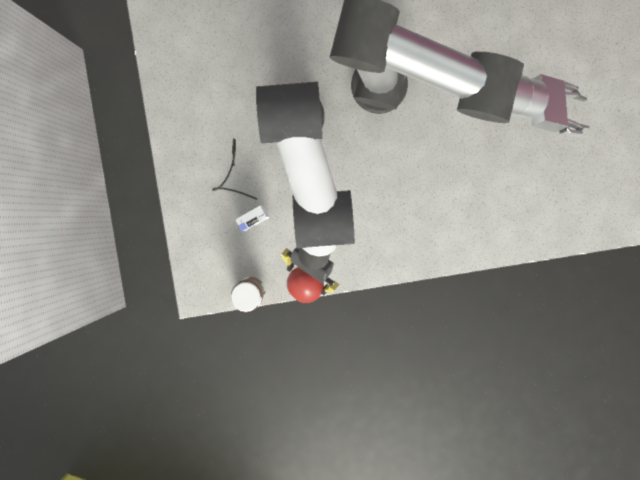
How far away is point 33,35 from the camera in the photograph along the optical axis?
8.364ft

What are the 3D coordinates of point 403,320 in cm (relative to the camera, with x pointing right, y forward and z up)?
(28.0, 312.4, -27.0)

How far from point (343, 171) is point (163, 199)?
426mm

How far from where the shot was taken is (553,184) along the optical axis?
7.124 feet

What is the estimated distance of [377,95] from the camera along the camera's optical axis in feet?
6.65

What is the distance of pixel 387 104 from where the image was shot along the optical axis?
204.0cm

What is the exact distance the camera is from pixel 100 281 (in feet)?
9.33

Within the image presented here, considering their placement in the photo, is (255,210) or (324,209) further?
(255,210)

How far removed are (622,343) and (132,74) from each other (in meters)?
1.87

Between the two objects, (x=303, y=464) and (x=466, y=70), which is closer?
(x=466, y=70)

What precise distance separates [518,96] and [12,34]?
4.411 feet

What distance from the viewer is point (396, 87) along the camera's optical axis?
2.04 metres

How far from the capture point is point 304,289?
1.85m

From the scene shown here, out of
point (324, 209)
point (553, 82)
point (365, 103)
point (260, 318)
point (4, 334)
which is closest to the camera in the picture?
point (324, 209)

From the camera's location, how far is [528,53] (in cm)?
216.4

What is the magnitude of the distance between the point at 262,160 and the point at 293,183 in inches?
22.42

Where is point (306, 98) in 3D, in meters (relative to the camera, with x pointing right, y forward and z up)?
(-0.022, 1.533, 0.233)

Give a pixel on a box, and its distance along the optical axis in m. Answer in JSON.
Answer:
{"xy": [252, 218], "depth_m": 2.083}
